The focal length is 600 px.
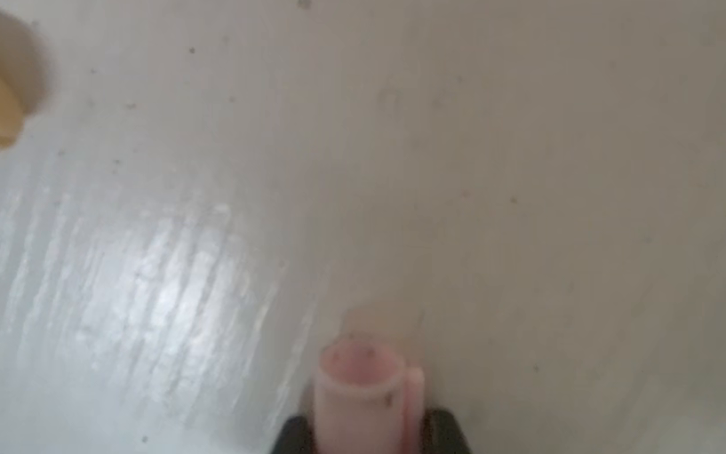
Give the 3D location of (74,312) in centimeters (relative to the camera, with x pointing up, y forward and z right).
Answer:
(-1.1, 9.6, -4.4)

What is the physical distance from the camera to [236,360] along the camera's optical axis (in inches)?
3.89

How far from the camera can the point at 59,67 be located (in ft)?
0.27

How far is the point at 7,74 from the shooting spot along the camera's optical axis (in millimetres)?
82

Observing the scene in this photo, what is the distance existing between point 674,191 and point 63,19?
90 mm

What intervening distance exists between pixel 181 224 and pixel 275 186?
0.050 ft

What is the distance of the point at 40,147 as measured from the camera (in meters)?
0.09

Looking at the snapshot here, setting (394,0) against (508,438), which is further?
(508,438)

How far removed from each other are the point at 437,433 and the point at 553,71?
5.1 centimetres

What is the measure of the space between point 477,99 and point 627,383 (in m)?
0.05

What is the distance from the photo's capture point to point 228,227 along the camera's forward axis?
9.1 cm

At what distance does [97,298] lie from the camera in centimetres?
9.5

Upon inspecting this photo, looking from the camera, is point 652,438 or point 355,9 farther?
point 652,438

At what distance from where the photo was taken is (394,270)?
0.09m

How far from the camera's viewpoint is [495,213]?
0.09 m

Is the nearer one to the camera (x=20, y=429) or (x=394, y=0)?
(x=394, y=0)

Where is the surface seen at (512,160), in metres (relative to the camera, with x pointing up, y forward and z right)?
(0.010, 0.086, 0.022)
